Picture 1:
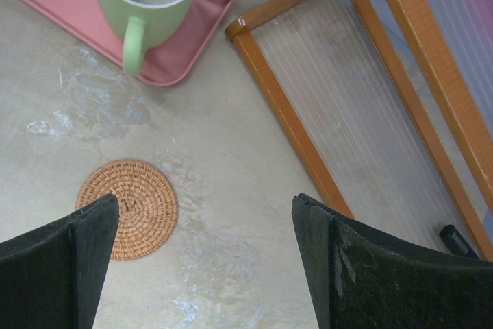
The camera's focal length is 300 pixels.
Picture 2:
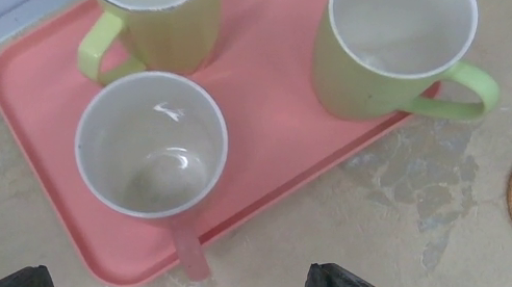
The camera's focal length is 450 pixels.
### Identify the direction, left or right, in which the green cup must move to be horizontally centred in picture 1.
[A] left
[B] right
B

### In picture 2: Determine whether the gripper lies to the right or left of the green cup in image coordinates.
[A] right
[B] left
B

